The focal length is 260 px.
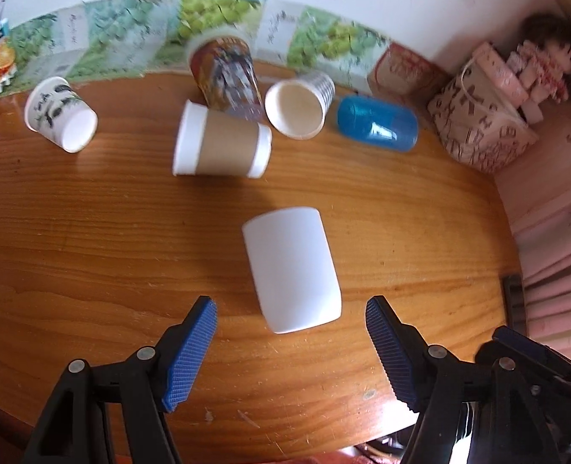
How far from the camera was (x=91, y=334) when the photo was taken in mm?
169

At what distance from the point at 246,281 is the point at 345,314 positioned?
10.3 centimetres

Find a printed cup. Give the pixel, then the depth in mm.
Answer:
(227, 73), 233 mm

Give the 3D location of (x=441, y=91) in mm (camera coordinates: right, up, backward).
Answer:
(327, 297, -418)

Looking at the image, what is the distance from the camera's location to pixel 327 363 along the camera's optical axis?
0.222 meters

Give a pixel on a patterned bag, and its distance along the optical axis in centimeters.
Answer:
(483, 128), 33.6 centimeters

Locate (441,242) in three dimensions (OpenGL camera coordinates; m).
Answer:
(0.222, -0.015, -0.324)

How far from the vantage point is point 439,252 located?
0.316 m

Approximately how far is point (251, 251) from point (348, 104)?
0.234 meters

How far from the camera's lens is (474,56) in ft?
0.991

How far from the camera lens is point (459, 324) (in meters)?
0.285

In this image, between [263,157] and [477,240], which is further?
[477,240]

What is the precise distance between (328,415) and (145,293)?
203mm

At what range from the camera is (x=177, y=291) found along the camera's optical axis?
21.0 cm

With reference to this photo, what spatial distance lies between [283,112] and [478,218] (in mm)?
388

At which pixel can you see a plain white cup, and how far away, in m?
(292,270), 0.189 m

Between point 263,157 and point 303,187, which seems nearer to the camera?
point 263,157

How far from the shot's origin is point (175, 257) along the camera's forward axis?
0.220 metres

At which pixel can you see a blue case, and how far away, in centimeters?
(377, 123), 30.5 centimeters

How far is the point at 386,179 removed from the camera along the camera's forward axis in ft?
1.091

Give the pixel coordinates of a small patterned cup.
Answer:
(62, 115)

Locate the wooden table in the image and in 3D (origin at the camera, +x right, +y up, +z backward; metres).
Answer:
[76,246], at (-0.200, -0.014, -0.191)

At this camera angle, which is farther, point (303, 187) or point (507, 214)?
point (507, 214)
